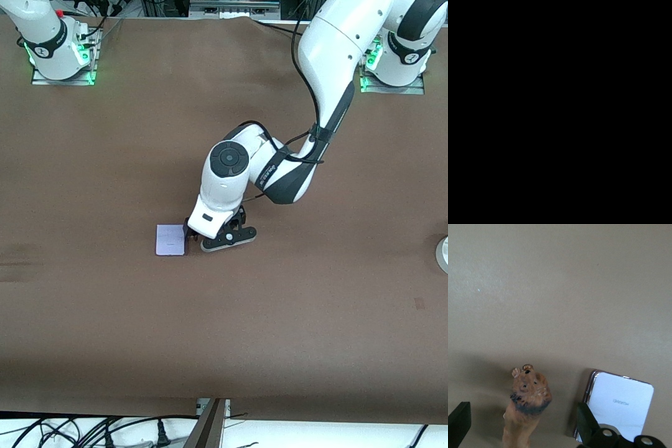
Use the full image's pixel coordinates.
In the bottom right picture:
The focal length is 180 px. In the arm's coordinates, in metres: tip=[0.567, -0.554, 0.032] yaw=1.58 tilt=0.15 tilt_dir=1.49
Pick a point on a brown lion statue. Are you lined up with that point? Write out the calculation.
Brown lion statue: at (527, 403)
Spot straight below the gripper: (524, 406)
Offset right in the picture ≈ 0.000 m
Offset up in the picture ≈ 0.014 m
Picture right, in the arm's axes = (cos(yaw), sin(yaw)) = (cos(1.58), sin(1.58)) = (-0.009, 1.000)
Picture up, in the arm's axes = (-sin(yaw), cos(yaw)) = (-1.000, -0.009)
Move = offset right · picture right + offset up · picture up = 0.000 · (-0.009, 1.000) + 0.014 · (-1.000, -0.009) = (-0.014, 0.000) m
Goal = tip + move = (0.567, -0.554) + (-0.014, 0.000) = (0.553, -0.554) m
Distance to move = √((-0.014)² + 0.000²) = 0.014 m
Lined up (within 0.02 m)? 0.014 < 0.02, so yes
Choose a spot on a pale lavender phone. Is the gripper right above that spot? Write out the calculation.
Pale lavender phone: at (618, 403)
Spot straight below the gripper: (524, 406)
Offset right in the picture ≈ 0.107 m
Offset up in the picture ≈ -0.018 m
Picture right, in the arm's axes = (cos(yaw), sin(yaw)) = (cos(1.58), sin(1.58)) = (-0.009, 1.000)
Picture up, in the arm's axes = (-sin(yaw), cos(yaw)) = (-1.000, -0.009)
Move = offset right · picture right + offset up · picture up = 0.107 · (-0.009, 1.000) + (-0.018) · (-1.000, -0.009) = (0.017, 0.107) m
Goal = tip + move = (0.567, -0.554) + (0.017, 0.107) = (0.584, -0.447) m
Distance to move = √(0.017² + 0.107²) = 0.108 m
Lined up (within 0.02 m)? 0.108 ≥ 0.02, so no
